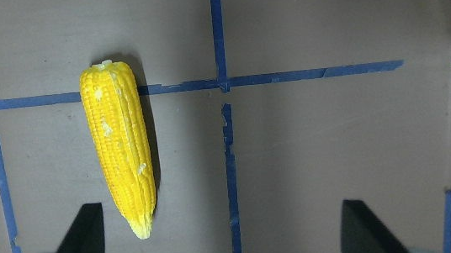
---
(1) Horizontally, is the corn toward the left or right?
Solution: Left.
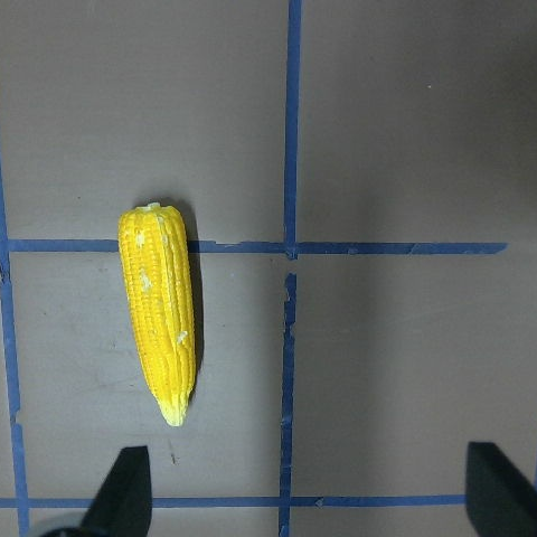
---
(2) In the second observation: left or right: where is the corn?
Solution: Left.
